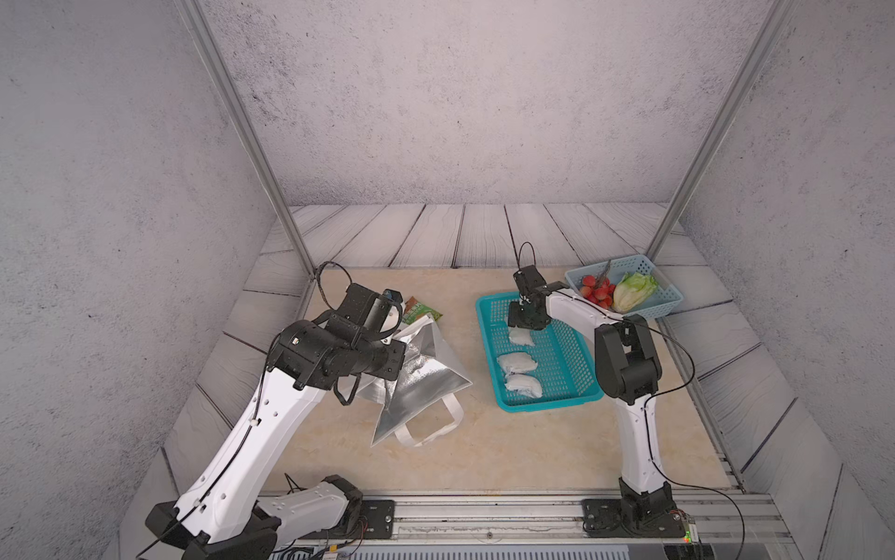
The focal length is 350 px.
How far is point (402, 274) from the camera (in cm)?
124.1
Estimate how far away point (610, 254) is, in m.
1.238
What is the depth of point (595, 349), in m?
0.620
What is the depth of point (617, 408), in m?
0.621
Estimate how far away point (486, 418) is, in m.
0.900
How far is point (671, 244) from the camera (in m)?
1.149
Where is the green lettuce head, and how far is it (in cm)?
(633, 289), 108.6 cm
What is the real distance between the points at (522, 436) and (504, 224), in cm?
63.3
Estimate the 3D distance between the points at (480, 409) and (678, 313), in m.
0.677
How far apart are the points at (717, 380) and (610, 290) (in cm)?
36.6
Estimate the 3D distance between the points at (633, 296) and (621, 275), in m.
0.103
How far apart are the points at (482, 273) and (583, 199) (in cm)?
40.1
